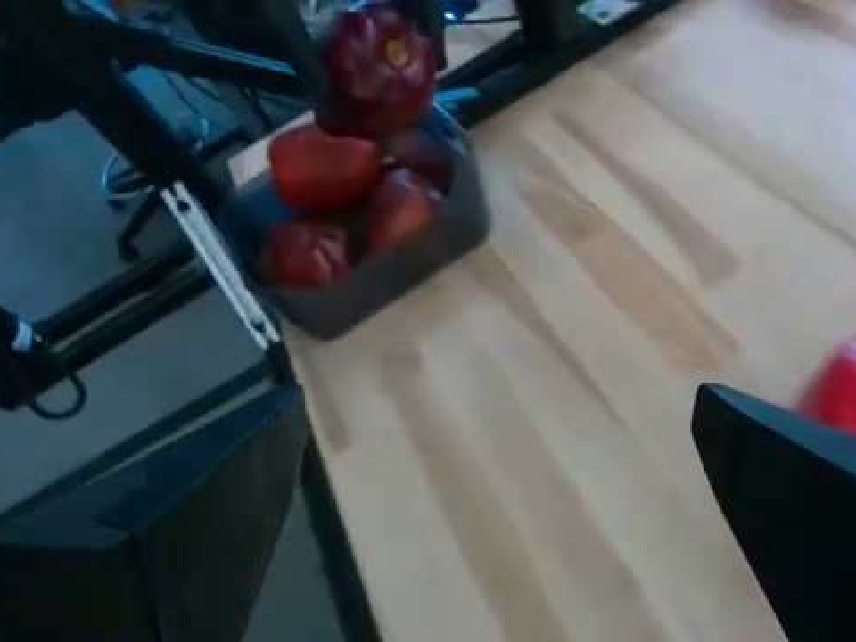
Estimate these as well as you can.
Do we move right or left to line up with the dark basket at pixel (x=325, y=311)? left
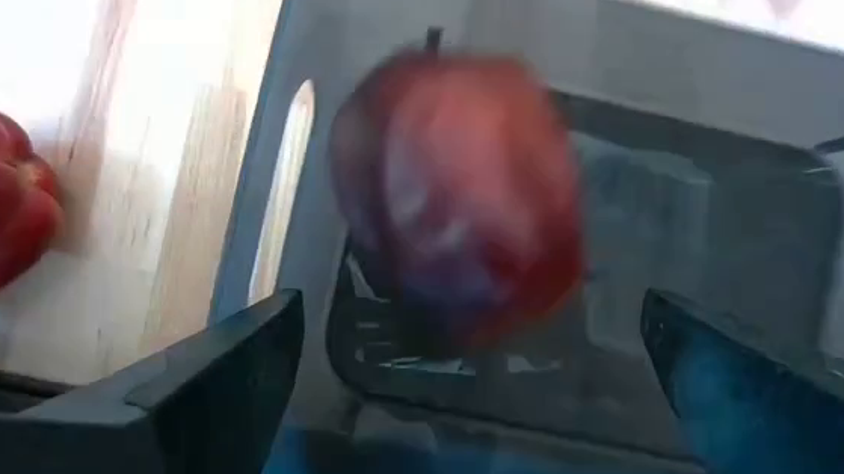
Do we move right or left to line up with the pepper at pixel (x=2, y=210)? left
